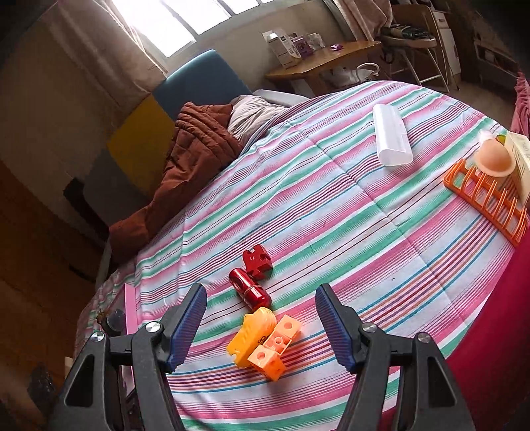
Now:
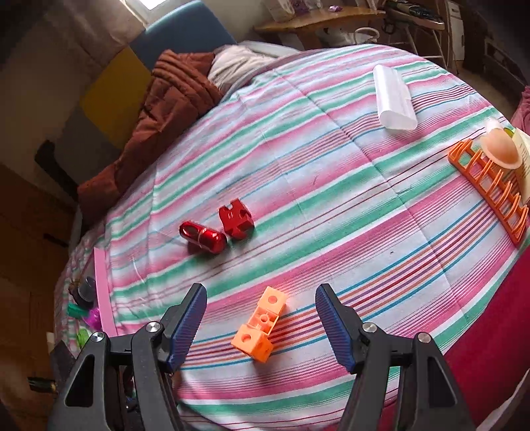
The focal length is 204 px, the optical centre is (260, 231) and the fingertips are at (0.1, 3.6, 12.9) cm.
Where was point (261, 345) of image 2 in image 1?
[273, 363]
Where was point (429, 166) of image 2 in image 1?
[425, 195]
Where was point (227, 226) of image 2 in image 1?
[249, 268]
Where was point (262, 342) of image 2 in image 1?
[274, 360]
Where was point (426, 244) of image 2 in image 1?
[425, 267]
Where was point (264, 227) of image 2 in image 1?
[281, 267]
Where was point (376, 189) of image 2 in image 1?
[377, 224]
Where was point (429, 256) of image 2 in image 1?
[428, 277]
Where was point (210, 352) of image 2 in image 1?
[230, 376]
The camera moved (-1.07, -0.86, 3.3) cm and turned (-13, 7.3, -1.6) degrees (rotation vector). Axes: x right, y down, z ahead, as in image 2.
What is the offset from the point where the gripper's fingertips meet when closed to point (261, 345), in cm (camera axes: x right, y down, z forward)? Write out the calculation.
Same point in image 1: (273, 363)
Lens distortion: too large to triangulate
Estimated depth ≈ 14.4 cm
Right of the camera ≈ 0.1 cm
Down from the camera ≈ 9.0 cm
Offset = (right, down, depth) - fingertips = (0.1, 9.0, 14.4) - (0.1, 3.6, 12.9) = (0.0, 5.4, 1.5) cm
Between the fingers? no
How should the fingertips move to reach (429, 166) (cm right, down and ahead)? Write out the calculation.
Same point in image 1: (425, 195)
Lens distortion: too large to triangulate
Estimated depth ≈ 16.1 cm
Right of the camera ≈ 18.9 cm
Down from the camera ≈ -7.3 cm
Offset = (right, down, depth) - fingertips = (18.9, -7.3, 16.1) - (0.1, 3.6, 12.9) = (18.8, -10.9, 3.2) cm
Between the fingers? no
